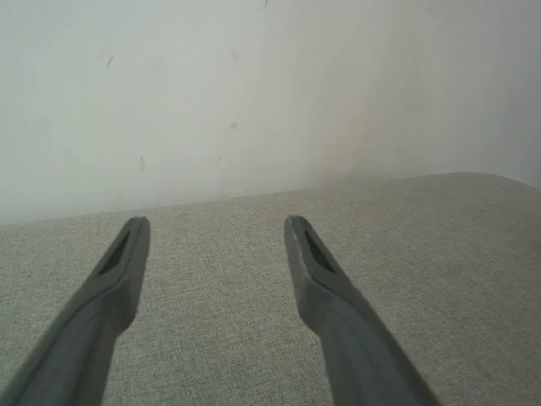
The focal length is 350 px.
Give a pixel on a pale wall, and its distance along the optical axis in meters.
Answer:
[132,73], 0.371 meters

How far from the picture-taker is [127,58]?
0.360 m

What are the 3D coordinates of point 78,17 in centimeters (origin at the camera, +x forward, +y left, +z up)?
(31.9, 19.6, 18.9)

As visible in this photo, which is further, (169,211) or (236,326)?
(169,211)

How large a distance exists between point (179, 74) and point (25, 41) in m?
0.163

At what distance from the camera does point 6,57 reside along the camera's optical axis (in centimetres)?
31.1

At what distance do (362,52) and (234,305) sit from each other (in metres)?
0.406

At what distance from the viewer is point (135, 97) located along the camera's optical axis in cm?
38.8

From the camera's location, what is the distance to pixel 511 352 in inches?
9.03

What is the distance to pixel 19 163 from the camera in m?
0.370

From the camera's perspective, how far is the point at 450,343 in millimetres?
227

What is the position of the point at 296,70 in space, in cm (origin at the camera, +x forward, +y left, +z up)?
(45.8, -3.4, 17.6)

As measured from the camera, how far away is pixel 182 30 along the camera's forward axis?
370mm

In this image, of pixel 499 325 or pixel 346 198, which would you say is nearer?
pixel 499 325

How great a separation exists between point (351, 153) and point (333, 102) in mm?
103

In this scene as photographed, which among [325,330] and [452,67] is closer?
[325,330]

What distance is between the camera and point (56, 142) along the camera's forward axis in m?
0.376

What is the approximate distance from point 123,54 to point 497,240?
1.389 feet
